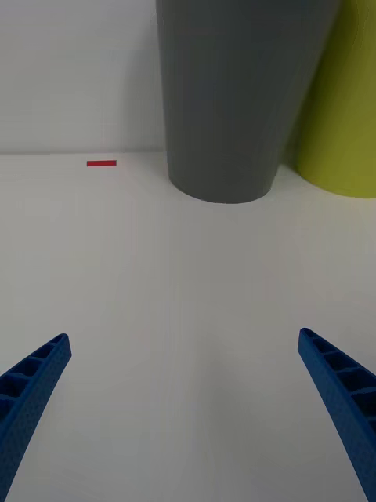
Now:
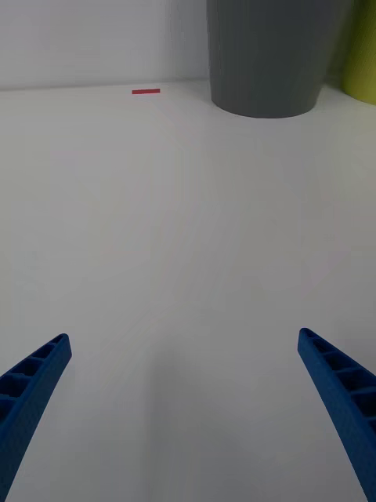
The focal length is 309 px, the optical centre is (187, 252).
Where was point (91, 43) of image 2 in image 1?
[41, 114]
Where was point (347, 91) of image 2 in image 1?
[301, 173]
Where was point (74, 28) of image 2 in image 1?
[23, 99]
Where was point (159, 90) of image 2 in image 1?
[115, 163]
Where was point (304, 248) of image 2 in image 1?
[262, 388]
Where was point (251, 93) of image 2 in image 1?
[208, 180]
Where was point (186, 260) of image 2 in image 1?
[130, 413]
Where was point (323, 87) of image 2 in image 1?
[279, 167]
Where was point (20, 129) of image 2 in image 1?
out of view
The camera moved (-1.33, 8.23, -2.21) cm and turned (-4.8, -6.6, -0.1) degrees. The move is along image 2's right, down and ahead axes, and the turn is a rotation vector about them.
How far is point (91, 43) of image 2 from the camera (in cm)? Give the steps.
In image 1: (41, 114)
Lens distortion: small
With the camera's turn undone = (41, 114) rotated by (4.8, 6.6, 0.1) degrees = (78, 89)
Shift in y = 89 − 43 = 46 px
Pixels from centre = 89 − 252 = -163 px
Depth = (focal length × move down − pixels from centre × move ahead) / shift = (309 × 8.23 − (-163) × (-2.21)) / 46 = (2543.07 − 360.23) / 46 = 2182.84 / 46 = 47.5 cm
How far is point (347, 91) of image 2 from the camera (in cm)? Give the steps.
In image 1: (301, 173)
Lens distortion: small
With the camera's turn undone = (301, 173) rotated by (4.8, 6.6, 0.1) degrees = (347, 140)
Shift in y = 140 − 91 = 49 px
Pixels from centre = 140 − 252 = -112 px
Depth = (focal length × move down − pixels from centre × move ahead) / shift = (309 × 8.23 − (-112) × (-2.21)) / 49 = (2543.07 − 247.52) / 49 = 2295.55 / 49 = 46.8 cm
